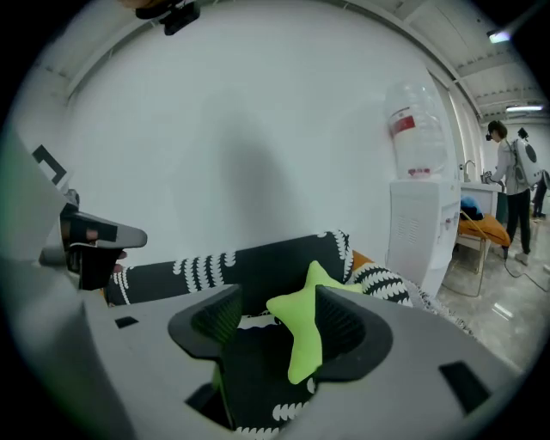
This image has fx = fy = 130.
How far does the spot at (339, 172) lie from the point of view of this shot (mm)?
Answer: Approximately 536 millimeters
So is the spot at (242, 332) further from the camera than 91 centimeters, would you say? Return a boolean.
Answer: False
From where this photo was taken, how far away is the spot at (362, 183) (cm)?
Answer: Approximately 55.8 centimeters
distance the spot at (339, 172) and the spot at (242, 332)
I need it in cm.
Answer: Approximately 79.7 centimeters
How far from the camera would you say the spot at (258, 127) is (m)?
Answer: Approximately 0.464 meters
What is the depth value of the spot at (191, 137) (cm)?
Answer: Approximately 43.9 centimeters
